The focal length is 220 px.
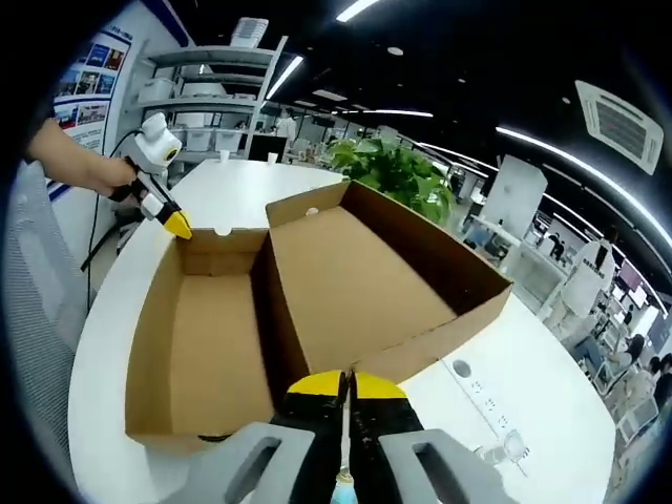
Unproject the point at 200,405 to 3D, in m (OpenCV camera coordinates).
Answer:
(-0.150, 0.139, 0.158)

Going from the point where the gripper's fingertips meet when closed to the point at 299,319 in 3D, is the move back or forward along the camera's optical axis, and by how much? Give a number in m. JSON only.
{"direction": "forward", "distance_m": 0.071}

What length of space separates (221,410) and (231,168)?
1.18 metres

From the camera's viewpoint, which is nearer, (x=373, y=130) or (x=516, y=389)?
(x=516, y=389)

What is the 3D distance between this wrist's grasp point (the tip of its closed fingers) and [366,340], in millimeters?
44

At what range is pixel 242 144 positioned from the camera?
1.86 metres

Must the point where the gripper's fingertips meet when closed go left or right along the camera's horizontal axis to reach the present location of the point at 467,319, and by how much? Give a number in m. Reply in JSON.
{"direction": "right", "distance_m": 0.068}

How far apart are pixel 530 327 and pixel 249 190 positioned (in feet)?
3.62

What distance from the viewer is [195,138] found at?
1.48m

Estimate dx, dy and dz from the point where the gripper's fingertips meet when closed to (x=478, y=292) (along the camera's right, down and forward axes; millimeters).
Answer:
(103, -36, 41)

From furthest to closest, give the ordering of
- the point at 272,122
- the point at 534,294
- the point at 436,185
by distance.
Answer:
the point at 272,122 → the point at 534,294 → the point at 436,185

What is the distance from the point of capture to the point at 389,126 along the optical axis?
5.35m

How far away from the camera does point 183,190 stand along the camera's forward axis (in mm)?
594

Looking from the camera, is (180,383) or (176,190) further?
(176,190)

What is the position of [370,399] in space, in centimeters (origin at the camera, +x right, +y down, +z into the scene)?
(0.9, 5.1, 7.7)

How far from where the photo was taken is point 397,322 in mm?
181

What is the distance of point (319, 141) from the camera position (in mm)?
5647

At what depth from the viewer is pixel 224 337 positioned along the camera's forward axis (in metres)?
0.24

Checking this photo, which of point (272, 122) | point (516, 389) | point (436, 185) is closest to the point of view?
point (516, 389)

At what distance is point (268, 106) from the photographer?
195.80 inches

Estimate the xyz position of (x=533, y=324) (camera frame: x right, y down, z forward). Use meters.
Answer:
(0.639, 0.189, 0.544)

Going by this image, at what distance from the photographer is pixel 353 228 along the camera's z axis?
1.051 ft

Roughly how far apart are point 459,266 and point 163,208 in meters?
0.36

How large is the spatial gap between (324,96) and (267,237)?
634.6cm

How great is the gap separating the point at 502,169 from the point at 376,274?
563.3cm

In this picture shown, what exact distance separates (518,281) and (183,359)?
6.124 feet

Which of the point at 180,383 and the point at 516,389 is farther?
the point at 516,389
